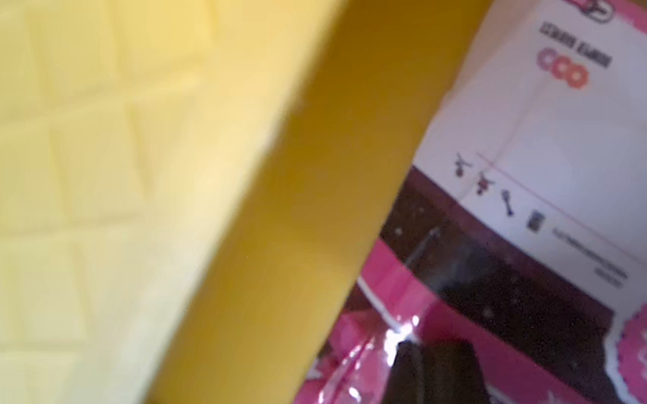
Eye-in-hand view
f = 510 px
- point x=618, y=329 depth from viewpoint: 87 mm
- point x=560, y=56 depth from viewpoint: 80 mm
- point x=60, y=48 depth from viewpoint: 58 mm
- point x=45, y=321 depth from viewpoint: 67 mm
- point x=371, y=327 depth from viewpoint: 109 mm
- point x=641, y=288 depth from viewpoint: 83 mm
